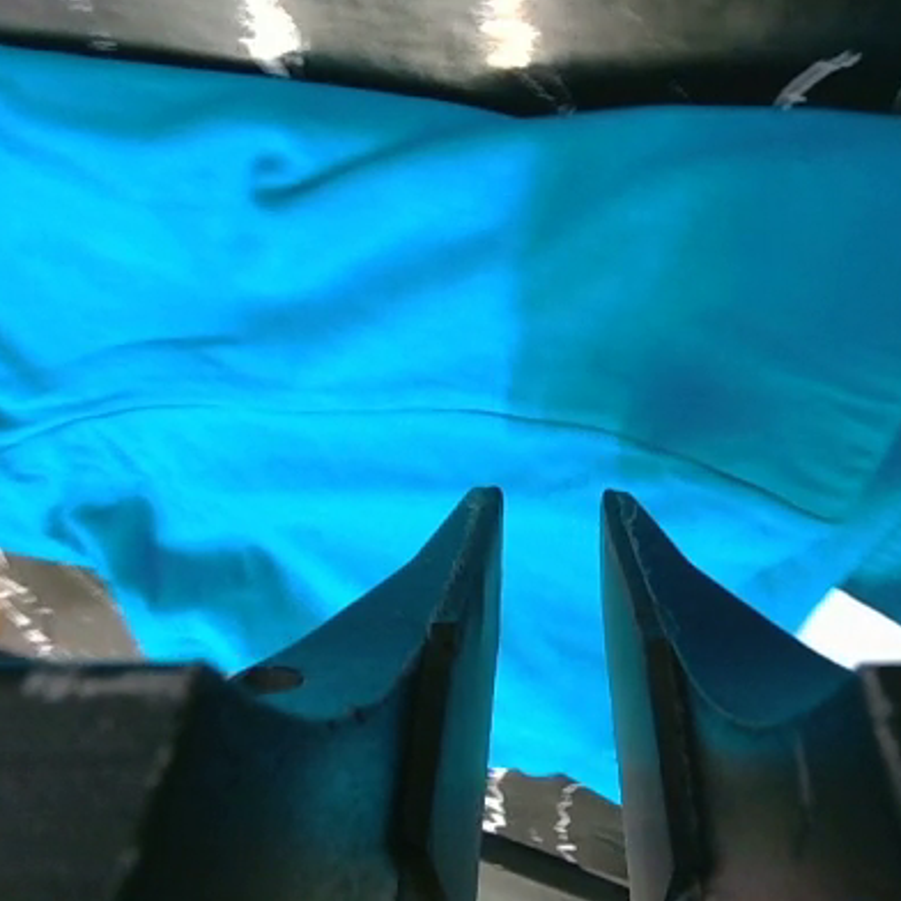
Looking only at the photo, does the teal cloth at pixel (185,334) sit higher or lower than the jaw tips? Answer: Higher.
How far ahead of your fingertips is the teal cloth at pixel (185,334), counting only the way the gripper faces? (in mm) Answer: Approximately 46 millimetres.
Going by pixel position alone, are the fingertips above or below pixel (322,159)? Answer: Below.
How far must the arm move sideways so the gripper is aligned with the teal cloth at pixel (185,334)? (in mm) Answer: Left: 75 millimetres.
